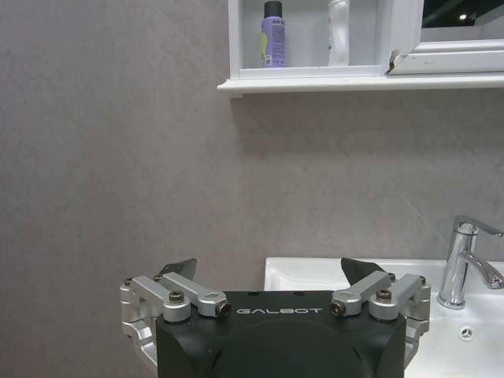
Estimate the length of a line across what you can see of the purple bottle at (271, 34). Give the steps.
Real size ~ 4.2 cm
Edges: (261, 34), (284, 34)
Size in pixels = 284 - 261 = 23 px
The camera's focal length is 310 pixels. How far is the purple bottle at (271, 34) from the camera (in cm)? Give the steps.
Depth = focal length * real size / size in pixels = 310 * 4.2 / 23 = 56.6 cm
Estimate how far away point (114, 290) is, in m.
0.805
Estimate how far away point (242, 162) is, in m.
0.700
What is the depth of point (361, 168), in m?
0.678
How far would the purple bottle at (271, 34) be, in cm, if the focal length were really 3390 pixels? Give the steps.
Depth = focal length * real size / size in pixels = 3390 * 4.2 / 23 = 619.0 cm
